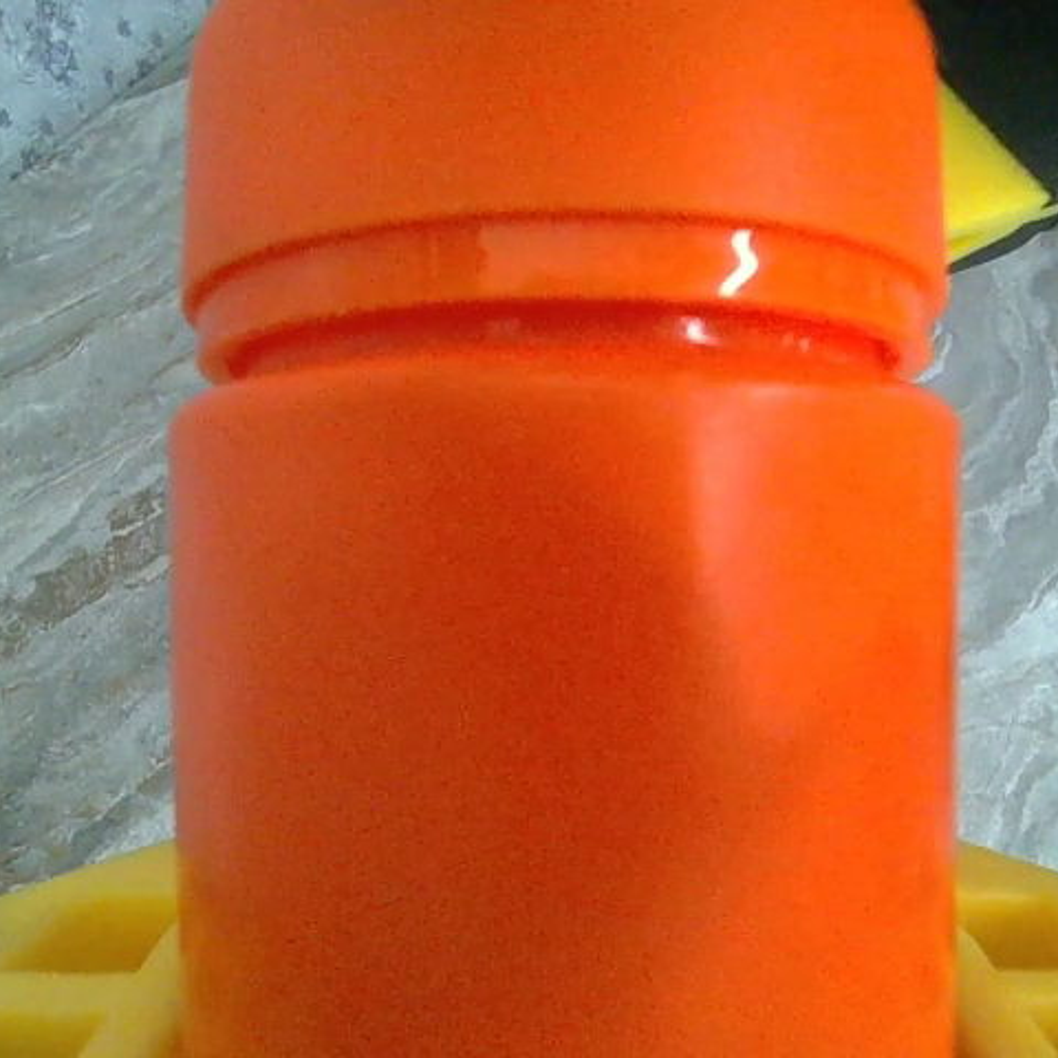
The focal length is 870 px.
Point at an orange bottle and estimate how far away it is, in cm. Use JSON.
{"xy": [563, 468], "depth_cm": 4.5}
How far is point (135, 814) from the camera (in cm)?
31.0
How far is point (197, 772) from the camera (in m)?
0.055
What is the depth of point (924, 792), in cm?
5.4
